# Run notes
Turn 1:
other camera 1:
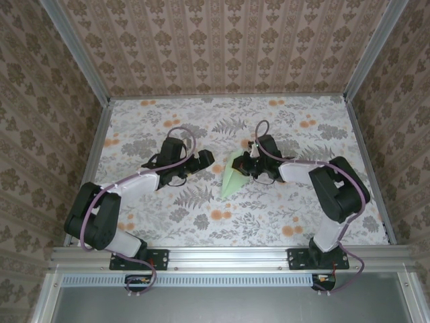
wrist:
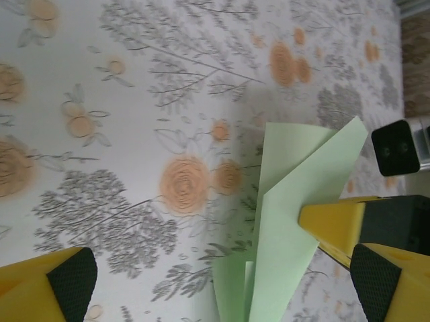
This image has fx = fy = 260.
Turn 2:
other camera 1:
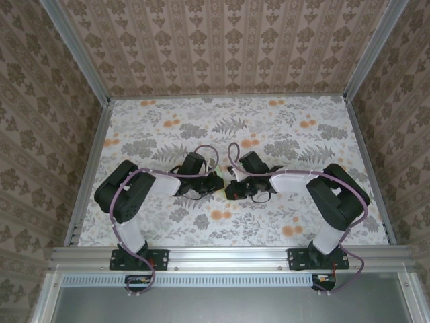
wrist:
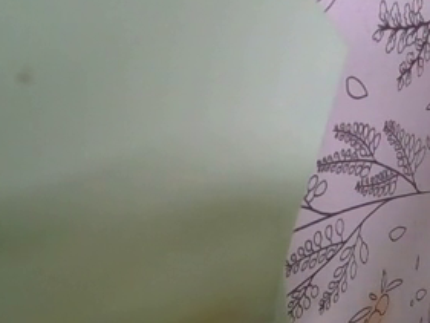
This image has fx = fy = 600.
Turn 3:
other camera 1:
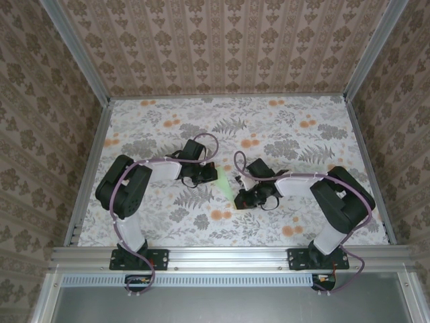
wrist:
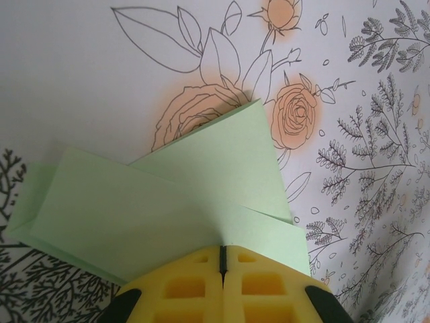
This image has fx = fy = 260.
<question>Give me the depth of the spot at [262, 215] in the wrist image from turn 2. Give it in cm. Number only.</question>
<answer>8.9</answer>
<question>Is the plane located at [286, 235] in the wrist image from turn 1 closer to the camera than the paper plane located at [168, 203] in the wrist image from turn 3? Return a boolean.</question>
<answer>False</answer>
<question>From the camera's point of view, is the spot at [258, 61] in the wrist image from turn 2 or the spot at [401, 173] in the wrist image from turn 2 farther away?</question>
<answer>spot at [401, 173] in the wrist image from turn 2</answer>
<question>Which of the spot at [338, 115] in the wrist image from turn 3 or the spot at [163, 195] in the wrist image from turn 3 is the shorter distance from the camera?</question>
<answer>spot at [163, 195] in the wrist image from turn 3</answer>
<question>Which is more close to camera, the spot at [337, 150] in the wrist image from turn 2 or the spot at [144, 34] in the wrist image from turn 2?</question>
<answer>spot at [144, 34] in the wrist image from turn 2</answer>
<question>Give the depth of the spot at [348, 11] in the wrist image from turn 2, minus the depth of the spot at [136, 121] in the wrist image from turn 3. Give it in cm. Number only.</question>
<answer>2.4</answer>
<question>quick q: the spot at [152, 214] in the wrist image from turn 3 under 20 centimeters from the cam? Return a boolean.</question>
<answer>True</answer>
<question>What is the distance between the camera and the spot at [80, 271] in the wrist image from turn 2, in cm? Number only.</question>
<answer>6.9</answer>
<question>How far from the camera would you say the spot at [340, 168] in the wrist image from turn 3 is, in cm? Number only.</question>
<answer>13.1</answer>
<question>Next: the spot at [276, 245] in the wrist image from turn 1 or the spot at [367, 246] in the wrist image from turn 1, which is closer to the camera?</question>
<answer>spot at [367, 246] in the wrist image from turn 1</answer>
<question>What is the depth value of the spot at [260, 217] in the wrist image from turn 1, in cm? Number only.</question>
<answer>18.3</answer>
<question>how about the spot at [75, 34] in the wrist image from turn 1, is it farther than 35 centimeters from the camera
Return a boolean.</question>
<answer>False</answer>
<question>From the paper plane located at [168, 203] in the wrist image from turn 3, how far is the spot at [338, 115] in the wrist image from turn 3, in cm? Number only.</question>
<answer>9.0</answer>
